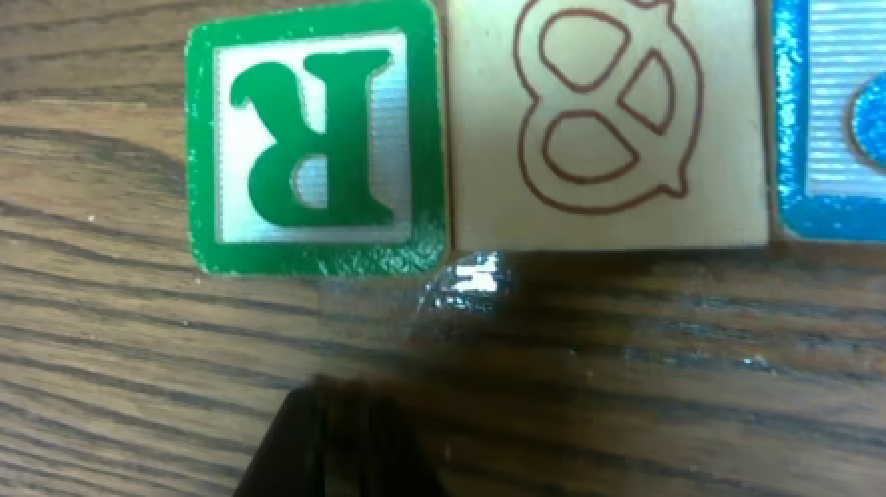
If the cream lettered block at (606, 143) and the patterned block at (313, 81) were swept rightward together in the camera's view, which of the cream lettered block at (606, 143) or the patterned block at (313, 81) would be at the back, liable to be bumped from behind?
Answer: the patterned block
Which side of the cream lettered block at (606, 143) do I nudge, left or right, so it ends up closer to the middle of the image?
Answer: right
